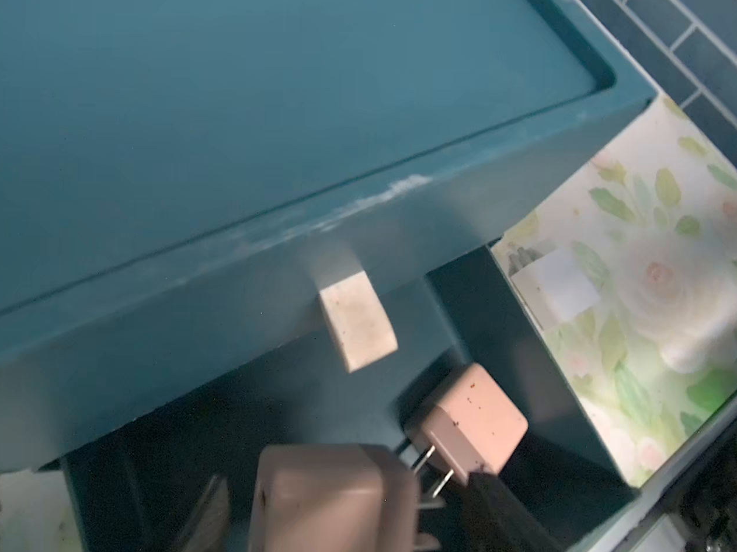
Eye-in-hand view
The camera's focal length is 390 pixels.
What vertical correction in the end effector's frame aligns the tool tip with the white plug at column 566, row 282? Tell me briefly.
It's 7.6 centimeters down.
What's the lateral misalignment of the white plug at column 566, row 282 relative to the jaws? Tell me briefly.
Something like 18.0 centimeters right.
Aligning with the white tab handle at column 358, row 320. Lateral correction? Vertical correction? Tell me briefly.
The move is 0.3 centimeters right and 2.4 centimeters up.
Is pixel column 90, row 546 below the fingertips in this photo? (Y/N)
Y.
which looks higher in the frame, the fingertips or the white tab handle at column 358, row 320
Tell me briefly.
The white tab handle at column 358, row 320 is higher in the frame.
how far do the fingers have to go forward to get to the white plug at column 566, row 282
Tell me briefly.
Around 21.3 centimeters forward.
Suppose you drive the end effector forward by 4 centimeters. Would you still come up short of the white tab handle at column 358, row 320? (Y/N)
N.
